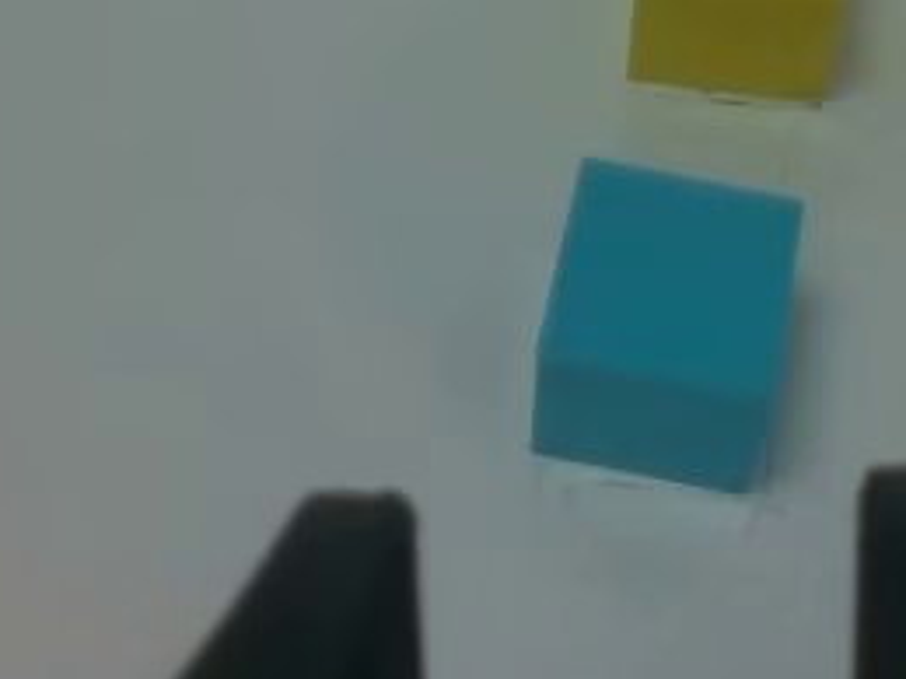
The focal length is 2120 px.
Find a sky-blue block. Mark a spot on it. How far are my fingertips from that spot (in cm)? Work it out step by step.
Where the fingertips would meet: pixel (593, 579), depth ~ 12.0 cm
Sky-blue block: pixel (662, 351), depth ~ 36.2 cm
Forward = object depth - fingertip depth = 36.2 - 12.0 = 24.2 cm
Right of the fingertips ~ 1.7 cm
Down from the fingertips ~ 2.2 cm
Total distance = sqrt(forward**2 + right**2 + down**2) = sqrt(24.2**2 + 1.7**2 + 2.2**2) = 24.4 cm
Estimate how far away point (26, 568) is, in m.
0.366
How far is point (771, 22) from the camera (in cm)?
42.0
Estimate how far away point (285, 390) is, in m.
0.390
